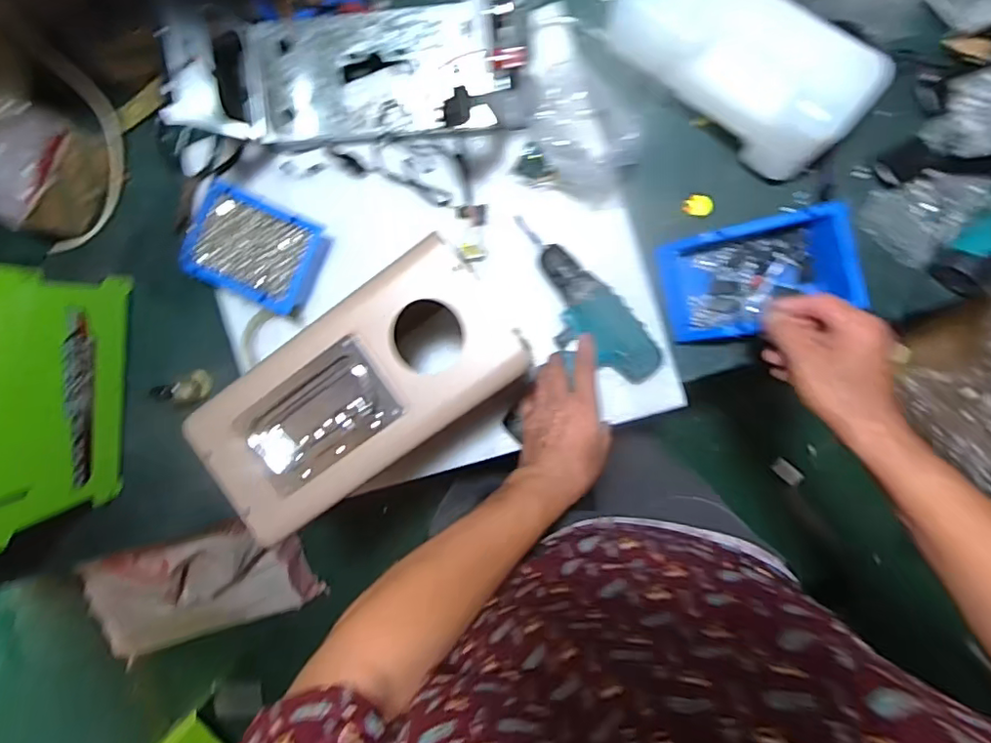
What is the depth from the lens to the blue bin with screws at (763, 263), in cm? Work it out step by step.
Opposite edges: (661, 298), (858, 252)
Real size across the view ~ 22.7 cm
Size in the image = sqrt((858 - 661)**2 + (298 - 252)**2) = 202 px
Focal length ~ 570 px
Depth = focal length * real size / size in the image = 570 * 22.7 / 202 = 64.1 cm
